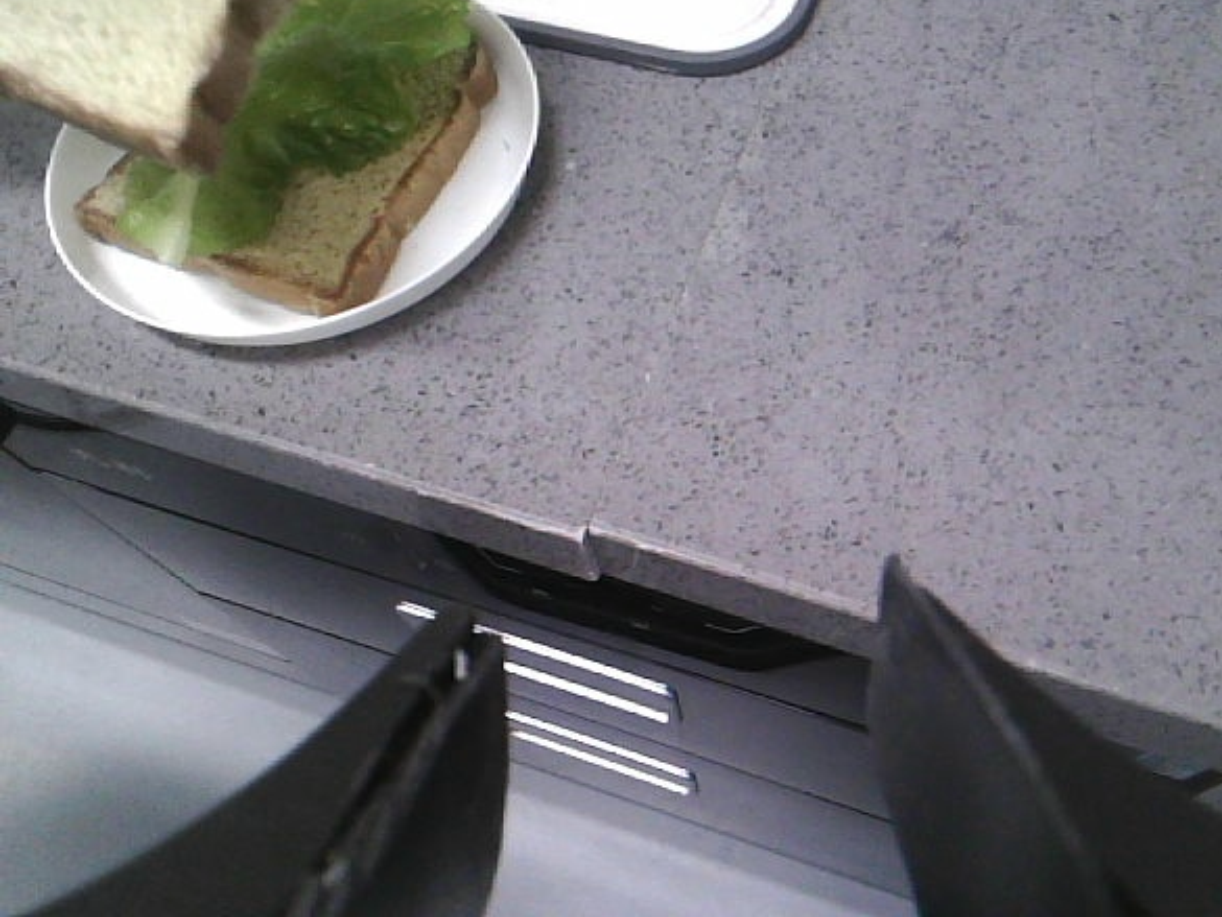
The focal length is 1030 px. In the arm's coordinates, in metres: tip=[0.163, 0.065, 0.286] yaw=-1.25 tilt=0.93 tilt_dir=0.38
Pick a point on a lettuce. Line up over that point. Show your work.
Lettuce: pixel (331, 103)
Going straight down, the gripper lands at: (744, 889)
Offset right in the image: about -0.131 m
Offset up in the image: about 0.249 m
Image right, in the arm's axes = (cos(yaw), sin(yaw)) = (cos(-1.25), sin(-1.25)) = (0.315, -0.949)
Image up, in the arm's axes = (-sin(yaw), cos(yaw)) = (0.949, 0.315)
Move = offset right * image right + offset up * image up = -0.131 * (0.315, -0.949) + 0.249 * (0.949, 0.315) = (0.195, 0.203) m
Goal = tip + move = (0.163, 0.065) + (0.195, 0.203) = (0.358, 0.268) m
Length of the move = sqrt(0.195^2 + 0.203^2) = 0.281 m
Lined up before moving (within 0.02 m)? 0.281 >= 0.02, so no
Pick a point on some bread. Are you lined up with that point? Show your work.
Bread: pixel (128, 34)
Going straight down, the gripper lands at: (744, 889)
Offset right in the image: about -0.176 m
Offset up in the image: about 0.234 m
Image right, in the arm's axes = (cos(yaw), sin(yaw)) = (cos(-1.25), sin(-1.25)) = (0.315, -0.949)
Image up, in the arm's axes = (-sin(yaw), cos(yaw)) = (0.949, 0.315)
Move = offset right * image right + offset up * image up = -0.176 * (0.315, -0.949) + 0.234 * (0.949, 0.315) = (0.167, 0.241) m
Goal = tip + move = (0.163, 0.065) + (0.167, 0.241) = (0.330, 0.306) m
Length of the move = sqrt(0.167^2 + 0.241^2) = 0.293 m
Lined up (within 0.02 m)? 0.293 >= 0.02, so no
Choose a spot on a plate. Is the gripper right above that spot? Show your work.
Plate: pixel (197, 306)
Going straight down, the gripper lands at: (744, 889)
Offset right in the image: about -0.183 m
Offset up in the image: about 0.188 m
Image right, in the arm's axes = (cos(yaw), sin(yaw)) = (cos(-1.25), sin(-1.25)) = (0.315, -0.949)
Image up, in the arm's axes = (-sin(yaw), cos(yaw)) = (0.949, 0.315)
Move = offset right * image right + offset up * image up = -0.183 * (0.315, -0.949) + 0.188 * (0.949, 0.315) = (0.121, 0.233) m
Goal = tip + move = (0.163, 0.065) + (0.121, 0.233) = (0.284, 0.298) m
Length of the move = sqrt(0.121^2 + 0.233^2) = 0.263 m
Lined up (within 0.02 m)? 0.263 >= 0.02, so no
